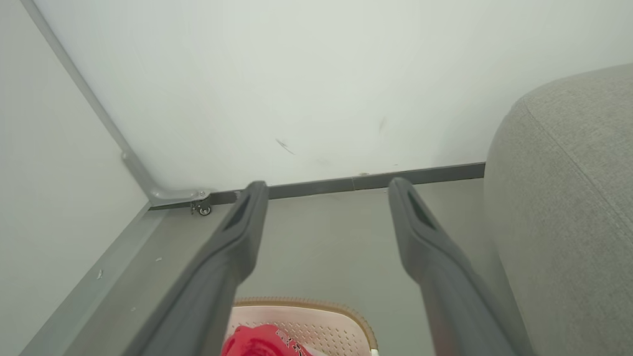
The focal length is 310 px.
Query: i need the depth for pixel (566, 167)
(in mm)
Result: Estimated at 316 mm.
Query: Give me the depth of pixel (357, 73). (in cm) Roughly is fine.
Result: Depth: 73 cm.
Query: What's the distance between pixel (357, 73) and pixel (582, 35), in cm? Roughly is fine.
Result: Straight line: 44 cm.
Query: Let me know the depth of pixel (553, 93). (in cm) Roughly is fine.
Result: About 40 cm.
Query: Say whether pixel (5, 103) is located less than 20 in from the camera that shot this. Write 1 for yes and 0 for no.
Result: 0
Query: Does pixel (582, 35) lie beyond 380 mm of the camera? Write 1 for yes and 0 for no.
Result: 1
